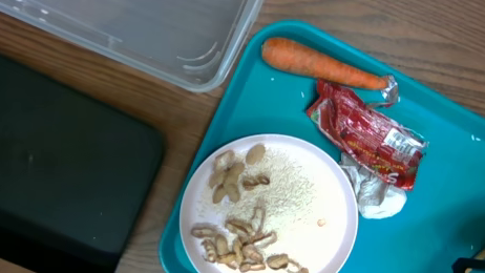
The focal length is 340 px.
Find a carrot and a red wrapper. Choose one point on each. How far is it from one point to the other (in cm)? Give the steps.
Carrot: at (289, 56), depth ≈ 31.8 cm
Red wrapper: at (368, 134), depth ≈ 34.6 cm
Difference across the image ≈ 10.8 cm
Depth difference = 34.6 - 31.8 = 2.8 cm
Total distance = √(difference across the image² + depth difference²) = √(10.8² + 2.8²) = 11.2 cm
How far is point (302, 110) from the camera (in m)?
0.353
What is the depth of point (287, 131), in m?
0.357
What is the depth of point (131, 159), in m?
0.356
